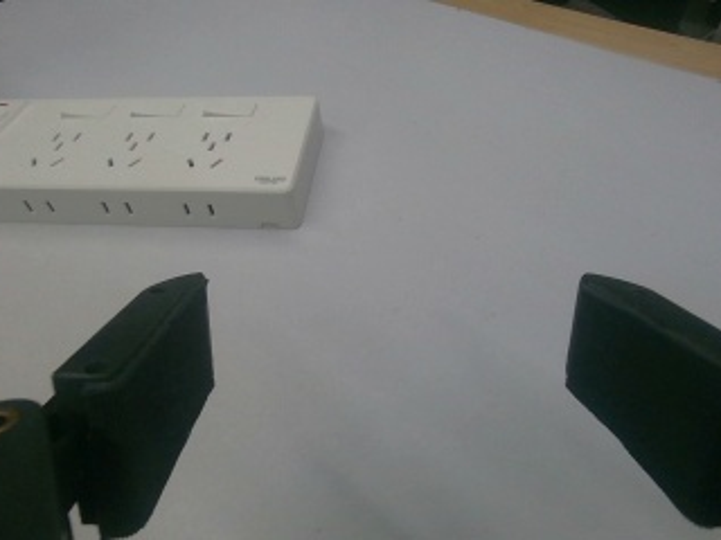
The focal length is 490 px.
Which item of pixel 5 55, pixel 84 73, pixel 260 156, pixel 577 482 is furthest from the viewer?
pixel 5 55

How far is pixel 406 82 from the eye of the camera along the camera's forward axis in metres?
0.336

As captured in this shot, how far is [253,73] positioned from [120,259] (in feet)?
0.623

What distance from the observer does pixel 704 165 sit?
26.4cm

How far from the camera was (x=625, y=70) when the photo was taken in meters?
0.334

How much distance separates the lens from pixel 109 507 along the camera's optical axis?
6.7 centimetres

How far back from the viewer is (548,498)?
0.158m

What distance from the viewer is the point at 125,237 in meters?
0.245

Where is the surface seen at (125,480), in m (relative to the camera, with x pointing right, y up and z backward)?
(-0.033, -0.029, -0.066)

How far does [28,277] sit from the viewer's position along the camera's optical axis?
0.751ft

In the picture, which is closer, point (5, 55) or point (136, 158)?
point (136, 158)

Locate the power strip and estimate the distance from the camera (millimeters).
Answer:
[122, 158], 251 millimeters

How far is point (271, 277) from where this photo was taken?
22.4 cm

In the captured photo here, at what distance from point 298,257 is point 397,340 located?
65 mm

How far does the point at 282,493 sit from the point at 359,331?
0.069 m

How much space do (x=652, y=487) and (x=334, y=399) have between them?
107 millimetres

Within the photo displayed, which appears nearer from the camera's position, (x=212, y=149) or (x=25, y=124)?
(x=212, y=149)

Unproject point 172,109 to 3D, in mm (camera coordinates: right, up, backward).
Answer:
(-110, 94, -281)
